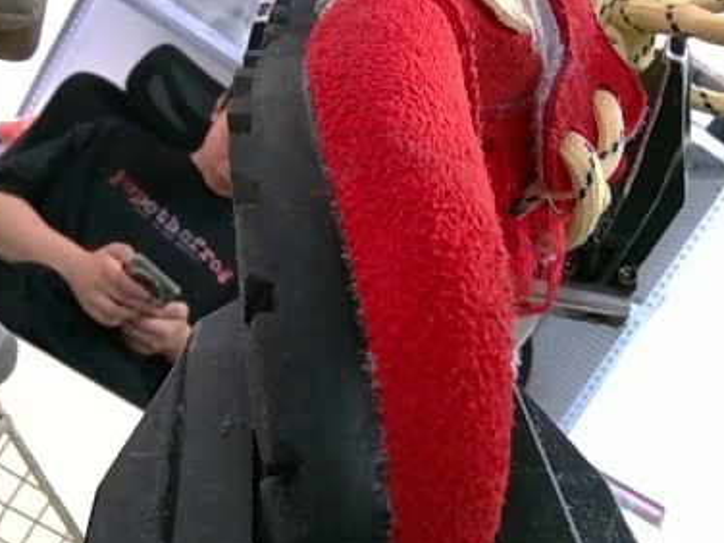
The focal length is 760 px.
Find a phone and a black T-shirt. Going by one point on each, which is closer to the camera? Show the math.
Phone: at (139, 268), depth ≈ 99.6 cm
Black T-shirt: at (104, 183), depth ≈ 123.1 cm
Compare the depths: 99.6 < 123.1
Closer: phone
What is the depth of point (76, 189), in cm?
122.9
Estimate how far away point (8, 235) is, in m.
1.141
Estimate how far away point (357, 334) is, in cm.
6.0
